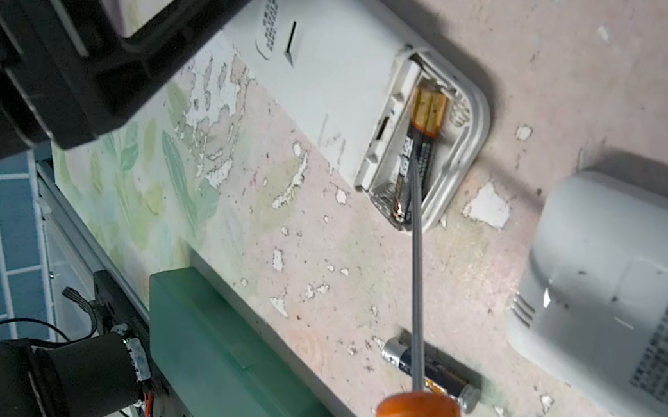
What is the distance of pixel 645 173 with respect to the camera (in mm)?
101

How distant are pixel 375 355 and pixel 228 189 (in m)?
0.130

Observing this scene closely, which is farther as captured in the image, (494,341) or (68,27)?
(494,341)

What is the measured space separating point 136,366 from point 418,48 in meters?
0.353

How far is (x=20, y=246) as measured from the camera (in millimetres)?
635

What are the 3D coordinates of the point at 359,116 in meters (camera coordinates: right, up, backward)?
(0.011, 0.030, -0.160)

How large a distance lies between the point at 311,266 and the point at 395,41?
0.109m

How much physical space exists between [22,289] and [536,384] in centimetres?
70.8

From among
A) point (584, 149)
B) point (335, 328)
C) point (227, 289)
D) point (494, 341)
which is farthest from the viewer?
point (227, 289)

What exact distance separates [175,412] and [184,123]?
21.6 cm

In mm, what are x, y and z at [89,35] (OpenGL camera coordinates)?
(-57, 38, -124)

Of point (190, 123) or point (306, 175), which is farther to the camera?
point (190, 123)

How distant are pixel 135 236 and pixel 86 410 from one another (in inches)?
5.10

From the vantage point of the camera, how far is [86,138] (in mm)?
127

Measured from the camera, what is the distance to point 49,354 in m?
0.376

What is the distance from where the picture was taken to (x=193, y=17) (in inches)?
5.43

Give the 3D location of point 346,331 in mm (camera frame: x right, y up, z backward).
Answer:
(7, -55, -202)

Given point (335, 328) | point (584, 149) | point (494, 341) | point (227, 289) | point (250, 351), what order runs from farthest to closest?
point (227, 289) → point (250, 351) → point (335, 328) → point (494, 341) → point (584, 149)

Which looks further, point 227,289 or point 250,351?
point 227,289

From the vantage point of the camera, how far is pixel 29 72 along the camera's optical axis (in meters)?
0.119

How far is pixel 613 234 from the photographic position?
94 mm

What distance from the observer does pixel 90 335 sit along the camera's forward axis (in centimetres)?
42.5

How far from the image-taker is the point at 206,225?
0.967ft
